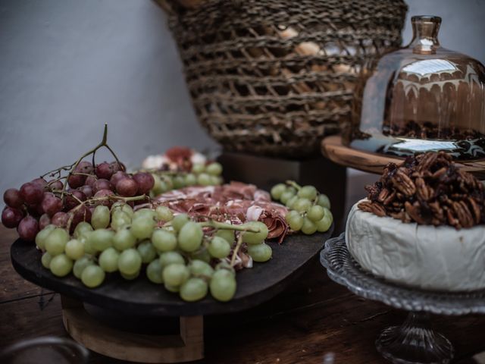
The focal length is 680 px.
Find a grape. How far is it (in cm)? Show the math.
Location: (223, 285)
Edge pixels: (222, 269), (223, 301)
Size in pixels = √((223 − 222)² + (301 − 269)²) = 32 px
Physical size ≈ 2.4 cm
Depth = focal length × physical size / size in pixels = 680 × 2.4 / 32 = 51.0 cm
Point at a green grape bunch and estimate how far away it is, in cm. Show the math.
Location: (304, 207)
Edge pixels: (276, 184), (329, 228)
Size in pixels = √((329 − 276)² + (228 − 184)²) = 69 px
Physical size ≈ 6.9 cm
Depth = focal length × physical size / size in pixels = 680 × 6.9 / 69 = 68.0 cm
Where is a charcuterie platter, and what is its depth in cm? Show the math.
Location: (165, 300)
Edge pixels: (24, 277), (317, 252)
Size in pixels = √((317 − 24)² + (277 − 252)²) = 294 px
Physical size ≈ 23.4 cm
Depth = focal length × physical size / size in pixels = 680 × 23.4 / 294 = 54.1 cm
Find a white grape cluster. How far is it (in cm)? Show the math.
Location: (154, 249)
Edge pixels: (35, 243), (270, 256)
Size in pixels = √((270 − 35)² + (256 − 243)²) = 235 px
Physical size ≈ 18.7 cm
Depth = focal length × physical size / size in pixels = 680 × 18.7 / 235 = 54.1 cm
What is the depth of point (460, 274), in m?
0.517
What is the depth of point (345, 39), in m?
0.842
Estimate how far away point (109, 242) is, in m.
0.549
